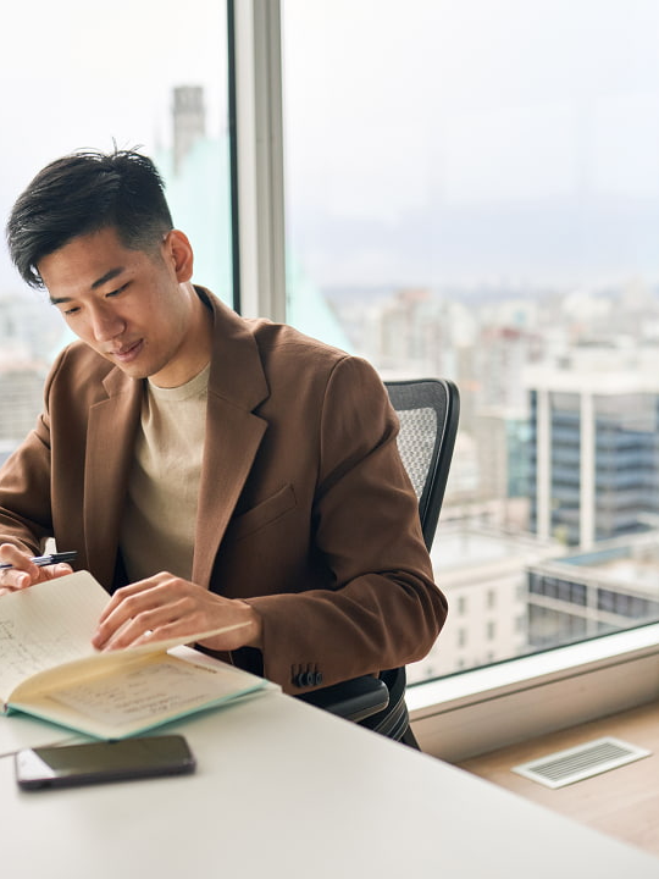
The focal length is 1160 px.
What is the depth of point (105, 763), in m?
0.969
